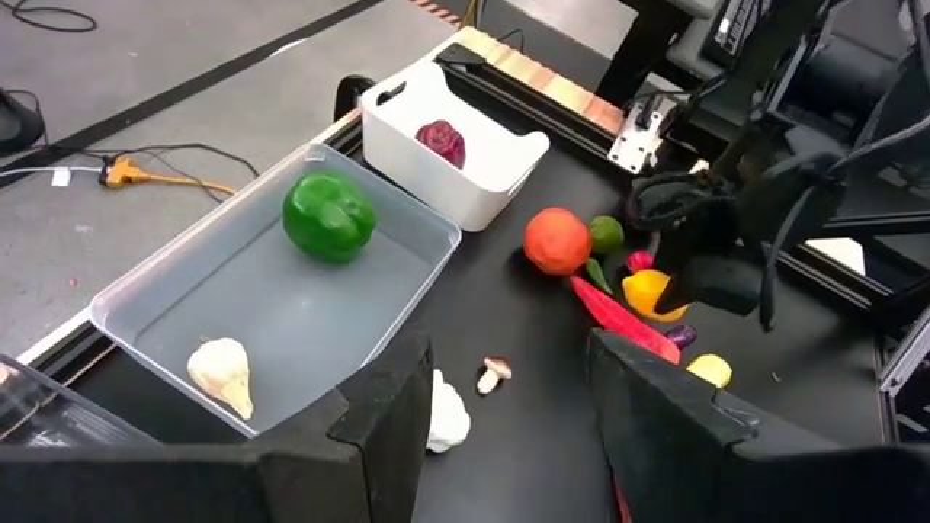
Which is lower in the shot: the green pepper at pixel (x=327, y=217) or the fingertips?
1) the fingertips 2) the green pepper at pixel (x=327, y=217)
1

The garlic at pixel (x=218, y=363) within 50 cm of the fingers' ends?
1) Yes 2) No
1

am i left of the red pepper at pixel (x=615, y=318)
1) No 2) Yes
2

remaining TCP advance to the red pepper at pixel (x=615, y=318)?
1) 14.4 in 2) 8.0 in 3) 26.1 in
1

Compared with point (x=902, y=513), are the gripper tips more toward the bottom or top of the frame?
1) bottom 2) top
2

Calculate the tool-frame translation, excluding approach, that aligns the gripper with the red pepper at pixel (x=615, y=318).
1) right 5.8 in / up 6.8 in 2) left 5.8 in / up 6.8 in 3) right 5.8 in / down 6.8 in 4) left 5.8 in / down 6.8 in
3

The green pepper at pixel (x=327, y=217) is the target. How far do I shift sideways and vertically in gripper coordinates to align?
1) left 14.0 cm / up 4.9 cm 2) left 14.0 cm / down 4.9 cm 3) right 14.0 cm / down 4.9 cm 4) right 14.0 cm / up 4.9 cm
2

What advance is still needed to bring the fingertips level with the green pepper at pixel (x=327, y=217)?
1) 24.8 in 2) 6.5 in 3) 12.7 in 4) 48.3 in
3

